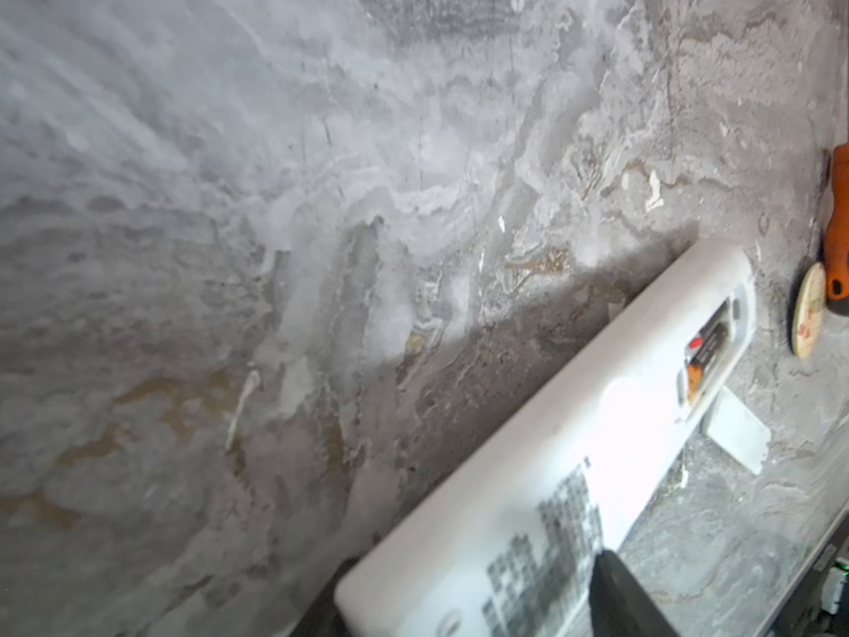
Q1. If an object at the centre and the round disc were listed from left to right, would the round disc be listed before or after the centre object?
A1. after

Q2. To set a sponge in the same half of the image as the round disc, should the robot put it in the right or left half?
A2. right

